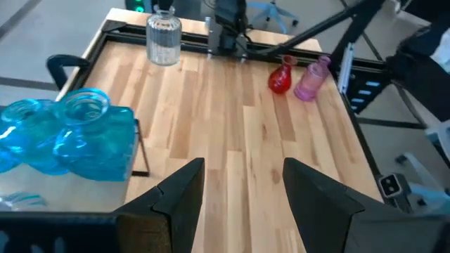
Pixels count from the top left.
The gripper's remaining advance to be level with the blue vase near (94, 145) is 10.8 cm.
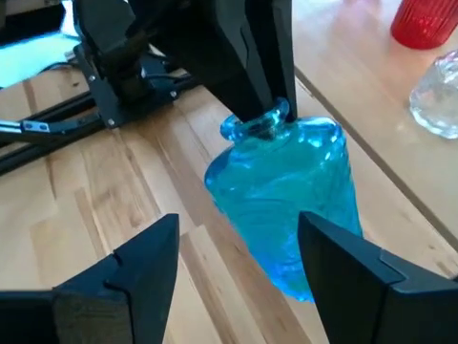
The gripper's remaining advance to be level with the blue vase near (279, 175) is 2.2 cm.
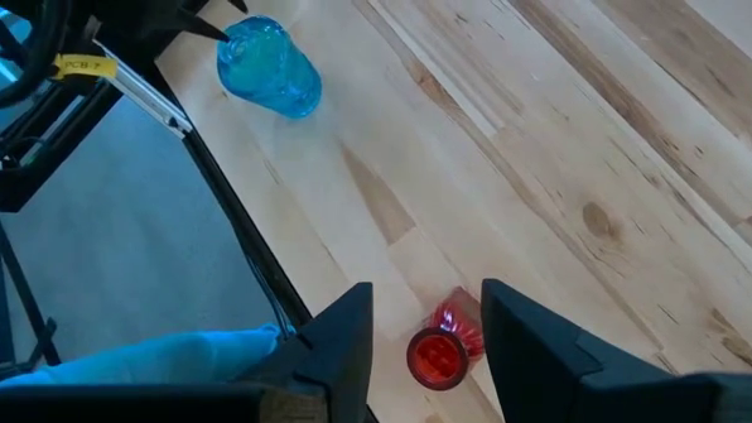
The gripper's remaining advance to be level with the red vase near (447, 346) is 10.7 cm.
